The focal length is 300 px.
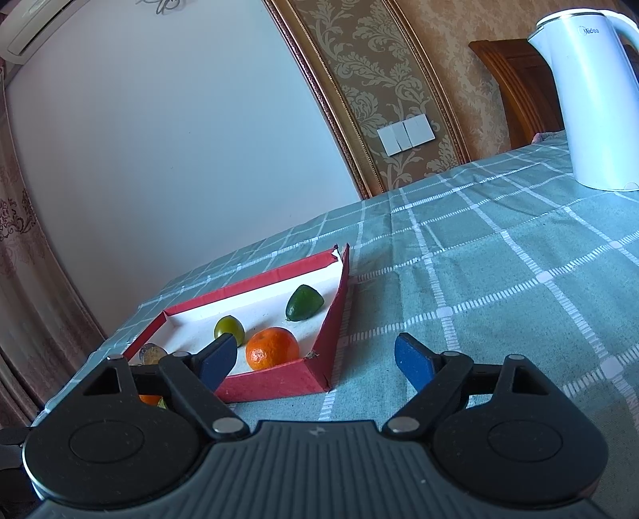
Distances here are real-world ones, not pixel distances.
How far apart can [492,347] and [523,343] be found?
0.85 inches

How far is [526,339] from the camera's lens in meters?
0.150

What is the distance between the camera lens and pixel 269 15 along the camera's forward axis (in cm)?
70.5

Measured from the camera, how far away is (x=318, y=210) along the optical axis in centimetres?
93.7

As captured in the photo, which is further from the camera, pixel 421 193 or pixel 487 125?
pixel 487 125

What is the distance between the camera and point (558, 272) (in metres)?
0.180

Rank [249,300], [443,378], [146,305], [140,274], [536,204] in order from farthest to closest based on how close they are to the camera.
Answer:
[140,274]
[146,305]
[249,300]
[536,204]
[443,378]

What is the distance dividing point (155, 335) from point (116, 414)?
1.381 feet

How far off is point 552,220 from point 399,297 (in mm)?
193

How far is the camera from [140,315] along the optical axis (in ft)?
2.184

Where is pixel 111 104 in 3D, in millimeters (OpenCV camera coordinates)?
(-768, -608, 803)

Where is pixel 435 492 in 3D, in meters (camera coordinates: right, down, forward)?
(0.020, 0.038, 0.036)

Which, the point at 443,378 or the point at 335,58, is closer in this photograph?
the point at 443,378

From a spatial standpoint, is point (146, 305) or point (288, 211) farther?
point (288, 211)

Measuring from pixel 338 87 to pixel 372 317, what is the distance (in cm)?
77.1

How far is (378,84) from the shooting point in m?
0.773

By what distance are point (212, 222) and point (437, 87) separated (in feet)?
2.851

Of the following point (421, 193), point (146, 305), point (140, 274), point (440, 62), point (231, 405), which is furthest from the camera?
point (140, 274)

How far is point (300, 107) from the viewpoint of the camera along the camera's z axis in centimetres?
82.6

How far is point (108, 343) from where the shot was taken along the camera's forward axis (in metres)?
0.564

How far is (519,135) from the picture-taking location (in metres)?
0.797

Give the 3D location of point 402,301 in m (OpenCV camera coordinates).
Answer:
(0.077, 0.031, 0.259)

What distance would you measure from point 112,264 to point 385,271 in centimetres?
109.9
